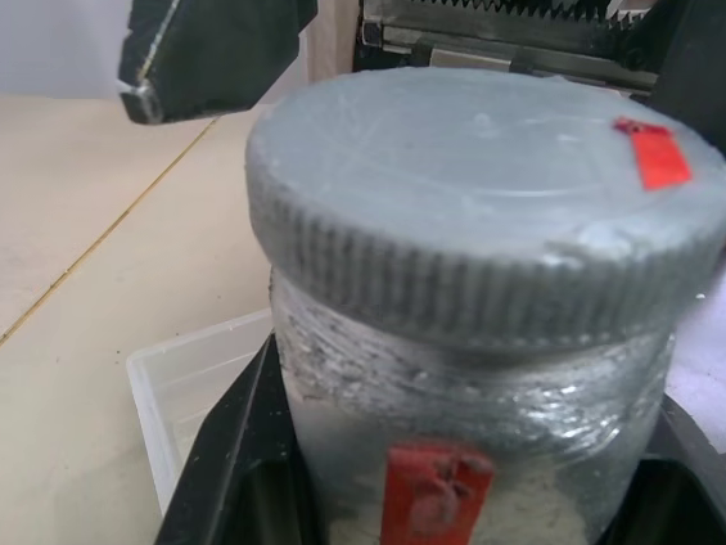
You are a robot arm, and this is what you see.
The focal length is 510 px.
viewer distance to point (242, 429)	64 millimetres
viewer distance to point (25, 374)	284 millimetres
viewer distance to point (548, 481)	53 millimetres
viewer distance to point (671, 316)	50 millimetres
viewer distance to point (224, 100)	71 millimetres
viewer distance to point (512, 413)	51 millimetres
distance camera to point (617, 1)	91 millimetres
point (25, 374) to point (617, 1) straight line	322 millimetres
